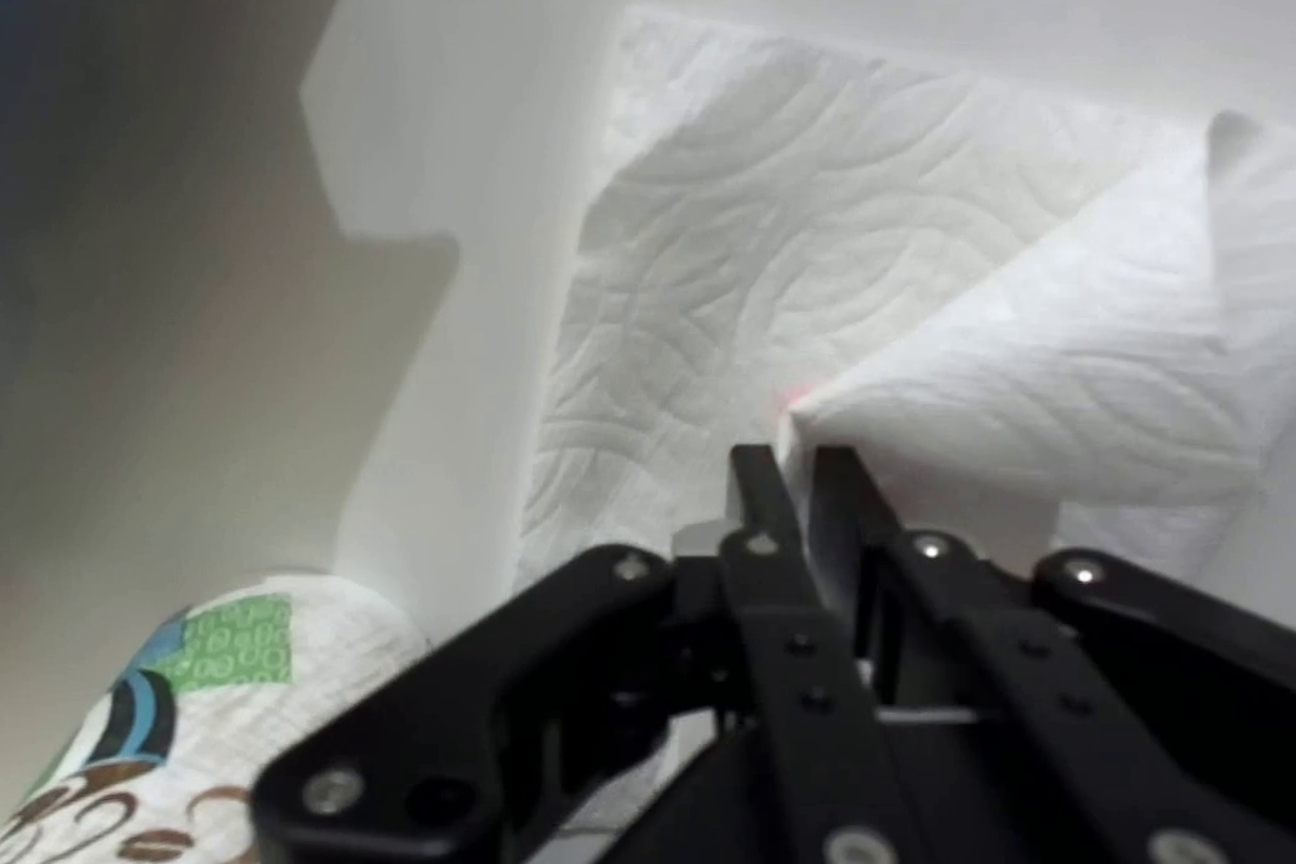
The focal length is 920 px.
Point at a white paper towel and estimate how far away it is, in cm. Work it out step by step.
Pixel: (1032, 284)
Endpoints: (570, 292), (1288, 418)
Size in the image = √((1288 − 570)² + (418 − 292)²) = 729 px
True size ≈ 13.5 cm
Distance = focal length × true size / size in the image = 920 × 13.5 / 729 = 17.0 cm
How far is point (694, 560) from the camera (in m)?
0.134
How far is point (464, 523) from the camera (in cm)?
18.7
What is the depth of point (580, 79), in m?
0.152
